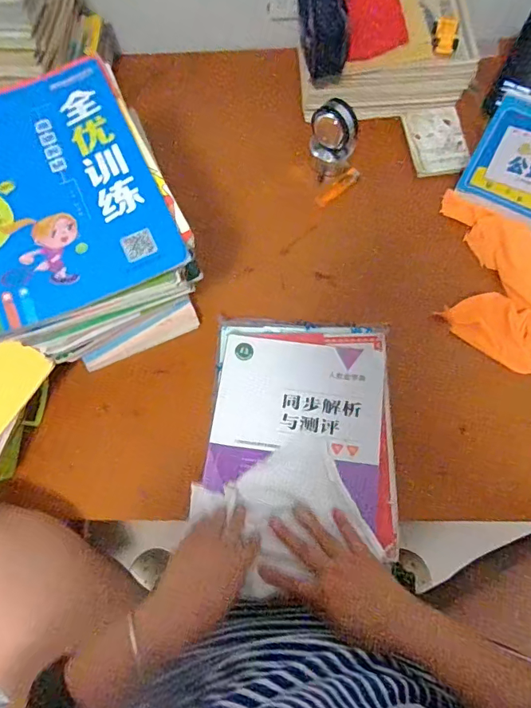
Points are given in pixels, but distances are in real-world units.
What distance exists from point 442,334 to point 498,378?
3.64 inches

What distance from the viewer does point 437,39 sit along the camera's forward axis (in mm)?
653

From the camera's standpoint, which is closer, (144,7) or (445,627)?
(445,627)

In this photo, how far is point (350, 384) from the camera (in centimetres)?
57.2

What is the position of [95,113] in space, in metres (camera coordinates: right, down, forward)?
(-0.184, -0.260, 0.480)

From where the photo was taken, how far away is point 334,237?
0.681 metres

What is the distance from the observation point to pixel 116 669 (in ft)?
1.111

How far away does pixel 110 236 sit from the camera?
430 millimetres

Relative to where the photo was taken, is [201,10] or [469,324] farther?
[201,10]

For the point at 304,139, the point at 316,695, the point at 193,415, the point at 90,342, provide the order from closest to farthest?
the point at 316,695
the point at 90,342
the point at 193,415
the point at 304,139

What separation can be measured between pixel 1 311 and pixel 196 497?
0.934 feet

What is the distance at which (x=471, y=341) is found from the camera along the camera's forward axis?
24.05 inches

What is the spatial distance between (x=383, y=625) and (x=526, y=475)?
27.0 centimetres

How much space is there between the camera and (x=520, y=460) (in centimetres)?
56.4

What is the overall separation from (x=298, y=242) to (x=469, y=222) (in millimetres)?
255

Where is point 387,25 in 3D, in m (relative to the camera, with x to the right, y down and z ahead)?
(0.173, -0.466, 0.631)

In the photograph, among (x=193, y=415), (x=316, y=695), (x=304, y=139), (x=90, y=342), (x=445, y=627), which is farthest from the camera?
(x=304, y=139)

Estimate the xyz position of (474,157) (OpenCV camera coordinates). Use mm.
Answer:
(292, -274, 619)

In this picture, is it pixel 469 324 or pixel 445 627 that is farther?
pixel 469 324

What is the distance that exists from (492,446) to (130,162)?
0.553m

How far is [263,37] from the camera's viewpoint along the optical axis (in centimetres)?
80.1

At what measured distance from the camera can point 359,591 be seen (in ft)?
1.515

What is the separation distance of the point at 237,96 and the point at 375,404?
22.69 inches
